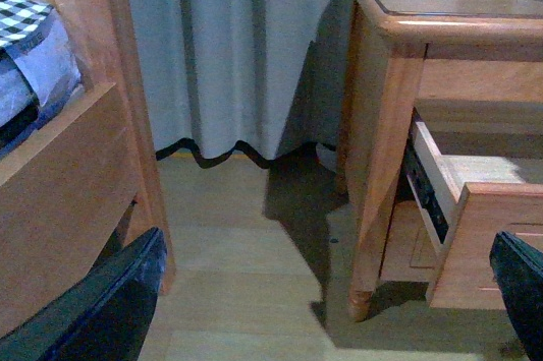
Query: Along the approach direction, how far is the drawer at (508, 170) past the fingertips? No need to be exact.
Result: Looks like 28 centimeters.
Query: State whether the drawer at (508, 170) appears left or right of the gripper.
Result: It's right for the drawer at (508, 170).
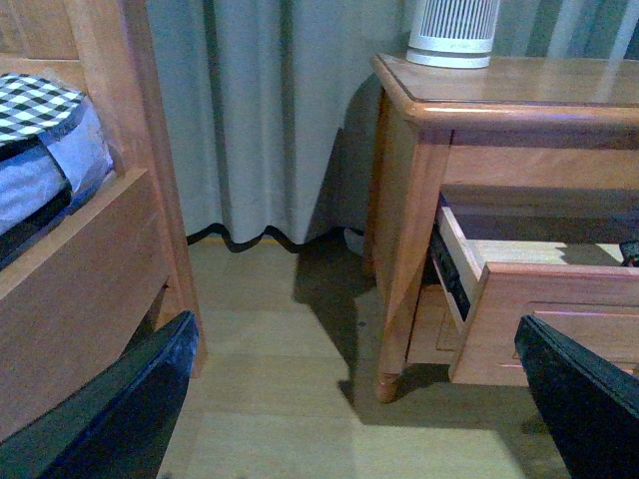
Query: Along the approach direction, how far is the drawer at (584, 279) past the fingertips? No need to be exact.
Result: Looks like 17 centimeters.
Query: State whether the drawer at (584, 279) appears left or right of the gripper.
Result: It's right for the drawer at (584, 279).
